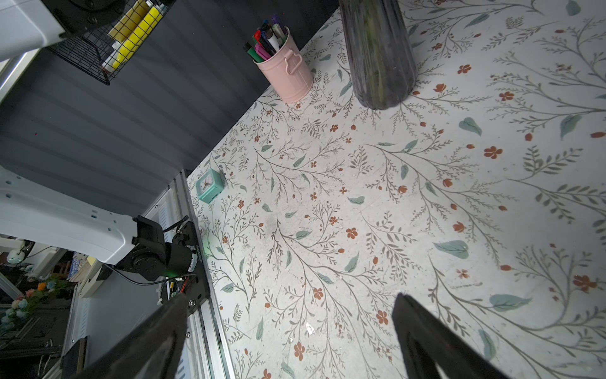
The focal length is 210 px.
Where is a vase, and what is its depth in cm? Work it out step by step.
Position in the image: (379, 50)
Edge pixels: (348, 56), (410, 46)
Size in pixels = √((410 − 348)² + (56 − 46)²) = 63 px
True size ≈ 8.8 cm
Distance from the camera = focal length × true size ÷ size in pixels = 210 × 8.8 ÷ 63 = 29.3 cm
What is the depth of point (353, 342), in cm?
26.4
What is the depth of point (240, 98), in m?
0.642
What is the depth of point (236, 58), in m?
0.578
